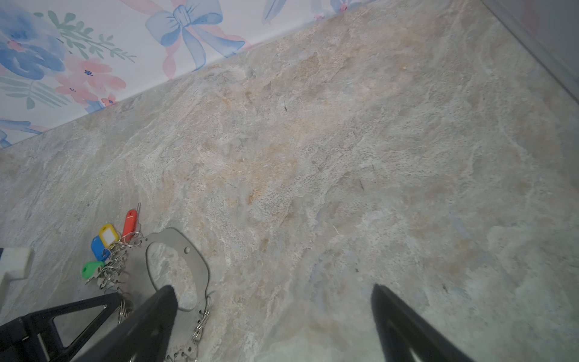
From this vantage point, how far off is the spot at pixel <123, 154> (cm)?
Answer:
It's about 39.1 centimetres away.
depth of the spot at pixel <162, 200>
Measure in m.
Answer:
Its depth is about 0.325 metres.
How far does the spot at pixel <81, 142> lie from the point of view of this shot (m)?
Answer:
Looks like 0.443 metres.
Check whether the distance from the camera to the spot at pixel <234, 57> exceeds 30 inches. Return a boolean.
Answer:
false
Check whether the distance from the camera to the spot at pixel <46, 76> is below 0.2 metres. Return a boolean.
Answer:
false
